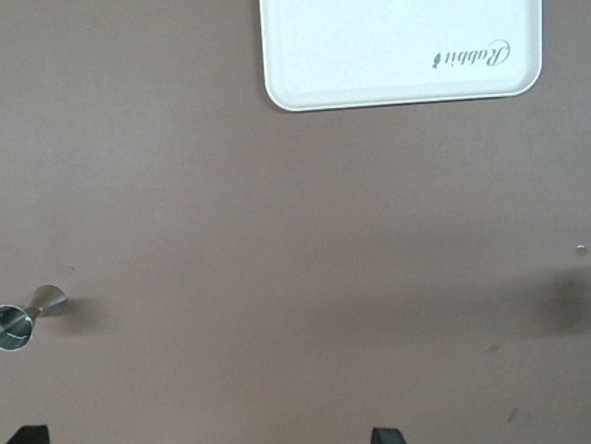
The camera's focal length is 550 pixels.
[request] how about pixel <246, 301>, is it farther than 30 cm from the camera
[reply] Yes
[request] How far does pixel <181, 354> sit from pixel <560, 210> (centimeters)?
[reply] Roughly 48.0 cm.
[request] What depth would a depth sensor at the camera report for pixel <181, 354> (centimeters)?
[reply] Its depth is about 64.3 cm.
[request] Depth reading at pixel <367, 422> (centimeters)?
[reply] 66.9 cm from the camera.
[request] Depth reading at pixel <521, 249> (centimeters)?
[reply] About 66.7 cm from the camera.
[request] Distance, pixel <521, 249> to pixel <295, 11> (centimeters)?
[reply] Roughly 37.9 cm in a straight line.
[request] Pixel <367, 422> is how far from pixel <129, 188> (centimeters)?
[reply] Estimated: 40.4 cm.
[request] camera to pixel <129, 188> distance pls
Use centimeters.
[reply] Maybe 62.2 cm.
